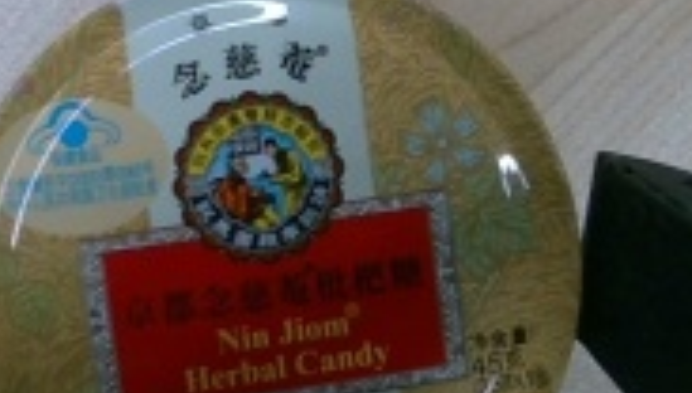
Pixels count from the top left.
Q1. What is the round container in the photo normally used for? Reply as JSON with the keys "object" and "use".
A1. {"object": "round candy tin", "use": "storing and carrying herbal candies"}

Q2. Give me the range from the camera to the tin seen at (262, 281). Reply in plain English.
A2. Looking through the camera, the tin seen at (262, 281) is about 0.089m away.

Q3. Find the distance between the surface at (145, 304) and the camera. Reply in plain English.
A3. Relative to the camera, the surface at (145, 304) sits at a depth of 0.086m.

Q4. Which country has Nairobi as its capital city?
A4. Kenya

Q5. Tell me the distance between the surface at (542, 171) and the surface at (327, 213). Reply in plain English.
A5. Between the surface at (542, 171) and the surface at (327, 213), the distance is 0.022m.

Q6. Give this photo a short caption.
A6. Close-up of a gold tin with a red label

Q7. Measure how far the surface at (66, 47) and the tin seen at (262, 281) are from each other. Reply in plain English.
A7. The distance of the surface at (66, 47) from the tin seen at (262, 281) is about 0.033m.

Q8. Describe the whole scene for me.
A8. A round, gold-patterned container with a red label and Chinese writing fills most of the view, with glare on its shiny top. It sits on a pale surface with a faint wood-like grain. A dark, blocky object comes in from the right edge.

